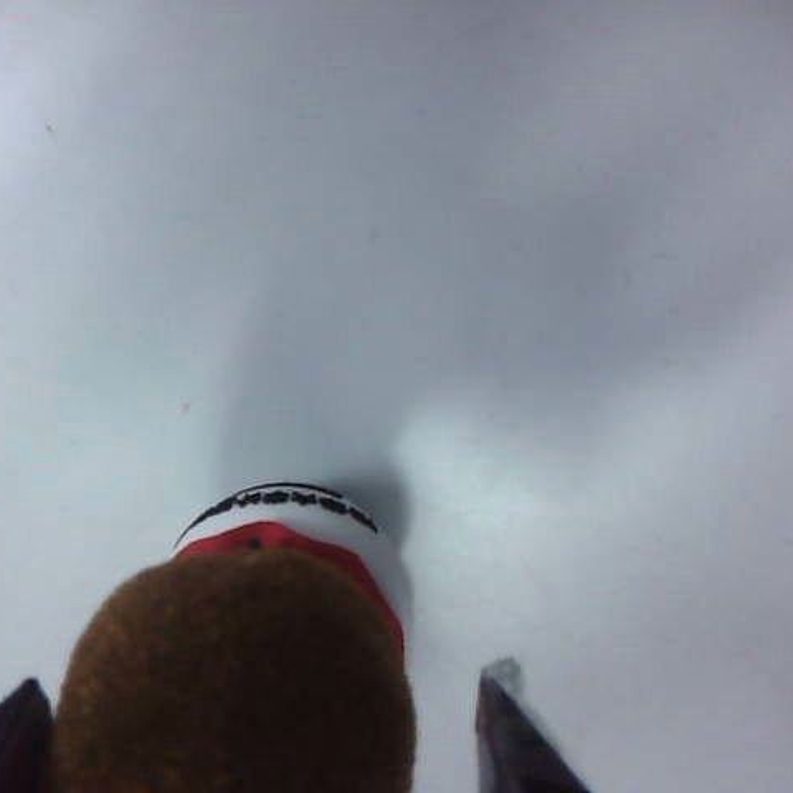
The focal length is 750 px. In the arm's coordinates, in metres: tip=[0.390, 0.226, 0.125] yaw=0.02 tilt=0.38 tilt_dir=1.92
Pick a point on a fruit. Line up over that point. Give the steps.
Fruit: pixel (237, 678)
Where the gripper would land: (261, 686)
Offset right in the picture ≈ 0.000 m
Offset up in the picture ≈ 0.009 m
Picture right, in the arm's axes = (cos(yaw), sin(yaw)) = (cos(0.02), sin(0.02)) = (1.000, 0.020)
Picture up, in the arm's axes = (-sin(yaw), cos(yaw)) = (-0.020, 1.000)
Move = offset right × picture right + offset up × picture up = 0.000 × (1.000, 0.020) + 0.009 × (-0.020, 1.000) = (0.000, 0.009) m
Target = tip + move = (0.390, 0.226) + (0.000, 0.009) = (0.390, 0.235) m
Distance to move = √(0.000² + 0.009²) = 0.009 m
Lined up before moving (within 0.02 m)? 0.009 < 0.02, so yes
